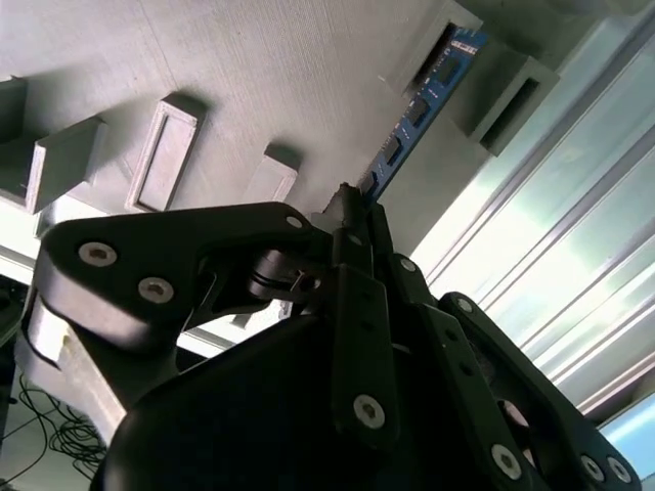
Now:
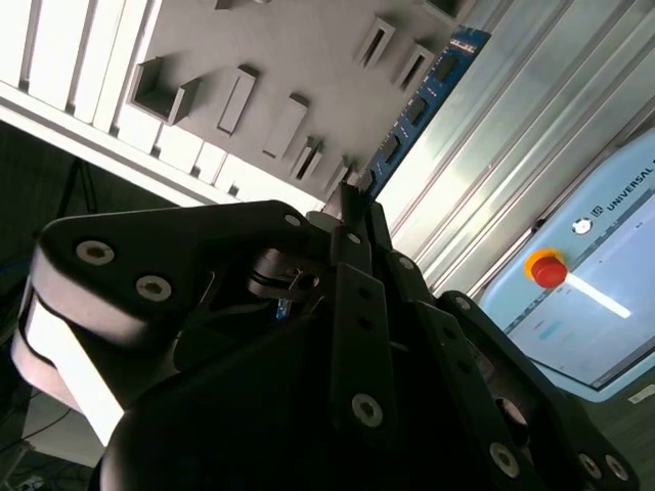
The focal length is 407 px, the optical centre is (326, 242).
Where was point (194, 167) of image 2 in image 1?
hidden
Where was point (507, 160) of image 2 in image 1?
[641, 249]
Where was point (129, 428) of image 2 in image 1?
on the gripper
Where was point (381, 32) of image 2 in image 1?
[443, 28]
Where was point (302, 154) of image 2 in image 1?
hidden
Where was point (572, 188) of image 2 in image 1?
out of view
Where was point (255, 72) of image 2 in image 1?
[199, 104]
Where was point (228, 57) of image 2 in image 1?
[149, 79]
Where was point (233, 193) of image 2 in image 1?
hidden
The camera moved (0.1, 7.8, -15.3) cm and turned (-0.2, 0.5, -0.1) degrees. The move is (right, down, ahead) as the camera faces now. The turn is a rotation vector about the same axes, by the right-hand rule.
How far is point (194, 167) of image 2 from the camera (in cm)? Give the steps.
Same point in image 1: hidden, so can't triangulate
Depth by eye ≈ 38.2 cm
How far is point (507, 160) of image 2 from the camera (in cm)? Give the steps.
Same point in image 1: (641, 249)
Lens distortion: small
Without the rotation = (641, 249) rotated by (0.2, -0.5, 0.1) degrees = (635, 248)
Disparity in x = 635 - 507 = 128 px
Pixels from centre = 635 - 326 = 309 px
Depth = (focal length * move right - pixels from centre * move ahead) / disparity = (407 * 0.1 - 309 * (-15.3)) / 128 = (40.7 - (-4727.7)) / 128 = 4768.4 / 128 = 37.3 cm
